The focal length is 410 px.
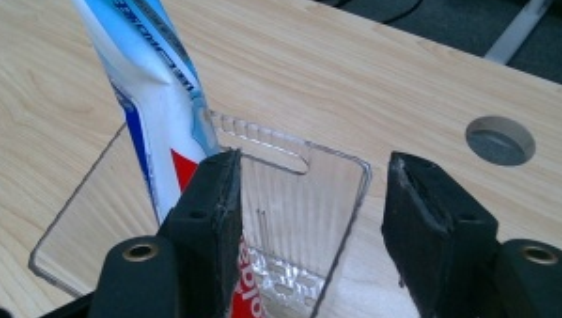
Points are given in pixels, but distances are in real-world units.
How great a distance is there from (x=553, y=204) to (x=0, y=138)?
42.6 cm

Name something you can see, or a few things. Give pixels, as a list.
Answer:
- clear plastic bin (297, 190)

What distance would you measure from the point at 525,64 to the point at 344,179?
137.4cm

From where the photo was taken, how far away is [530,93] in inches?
13.20

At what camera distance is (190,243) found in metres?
0.073

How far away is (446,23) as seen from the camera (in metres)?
1.430

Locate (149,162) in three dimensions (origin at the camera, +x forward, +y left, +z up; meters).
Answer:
(0.164, 0.053, -0.002)

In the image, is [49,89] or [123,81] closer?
[123,81]

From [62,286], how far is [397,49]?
1.082 feet

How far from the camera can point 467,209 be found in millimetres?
74

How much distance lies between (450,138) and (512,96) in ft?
0.239

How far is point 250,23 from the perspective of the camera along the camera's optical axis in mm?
417

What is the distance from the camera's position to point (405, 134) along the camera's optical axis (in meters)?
0.317

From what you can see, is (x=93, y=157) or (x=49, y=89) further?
(x=49, y=89)

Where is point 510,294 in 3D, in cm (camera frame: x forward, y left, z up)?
(6.2, -3.6, -2.1)

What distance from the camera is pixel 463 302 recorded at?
0.075m

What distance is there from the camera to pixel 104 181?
0.579 feet

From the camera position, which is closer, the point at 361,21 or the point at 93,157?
the point at 93,157
